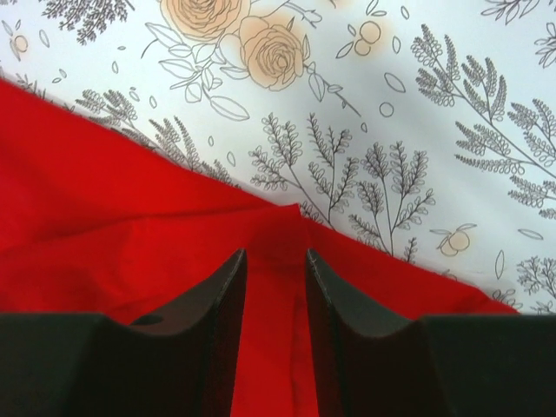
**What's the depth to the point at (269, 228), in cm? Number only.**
16.6

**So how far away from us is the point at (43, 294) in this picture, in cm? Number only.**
19.0

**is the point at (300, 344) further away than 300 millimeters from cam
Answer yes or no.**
No

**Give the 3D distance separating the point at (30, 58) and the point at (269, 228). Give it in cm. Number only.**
15.0

